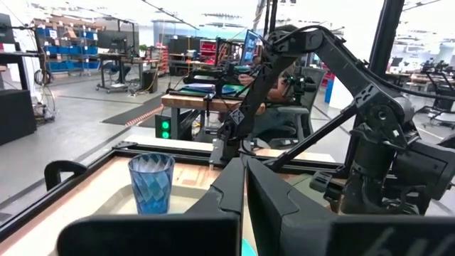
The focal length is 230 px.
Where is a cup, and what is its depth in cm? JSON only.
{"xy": [151, 180], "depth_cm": 43.4}
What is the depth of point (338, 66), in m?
0.45
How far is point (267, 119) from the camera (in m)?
1.70
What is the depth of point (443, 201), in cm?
214.2
